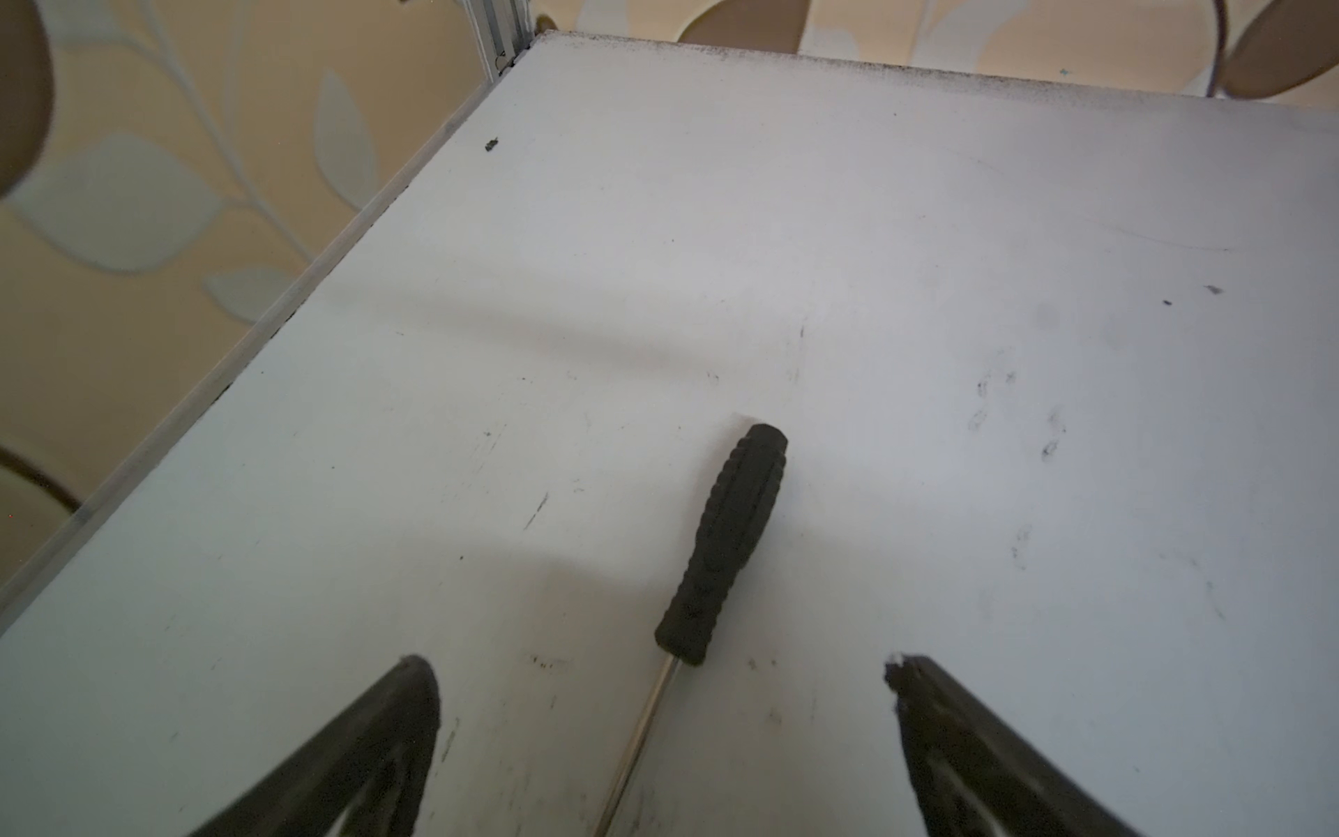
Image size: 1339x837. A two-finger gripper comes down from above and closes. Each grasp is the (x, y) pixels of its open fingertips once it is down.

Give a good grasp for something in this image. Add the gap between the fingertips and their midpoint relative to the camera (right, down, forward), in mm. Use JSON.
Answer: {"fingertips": [[667, 508], [788, 571]], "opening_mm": 42, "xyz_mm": [18, 36, 150]}

